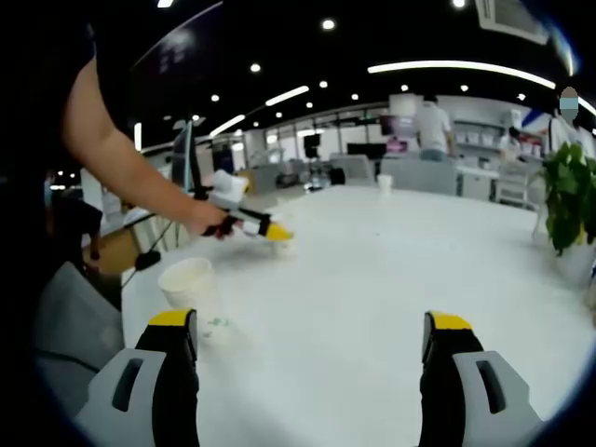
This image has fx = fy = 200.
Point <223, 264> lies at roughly 429 millimeters from the camera.
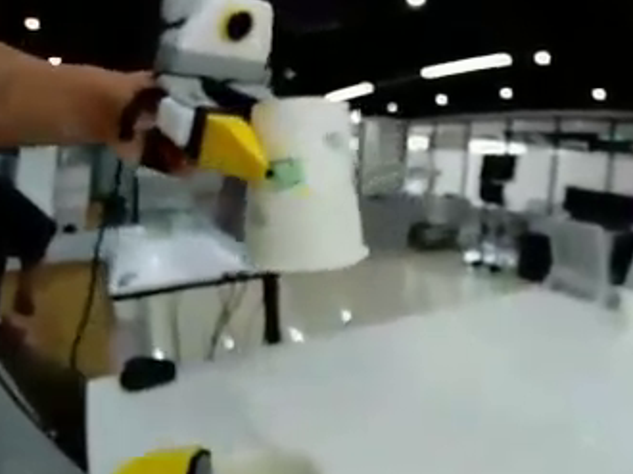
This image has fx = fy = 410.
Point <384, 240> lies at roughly 5748 millimeters from the camera.
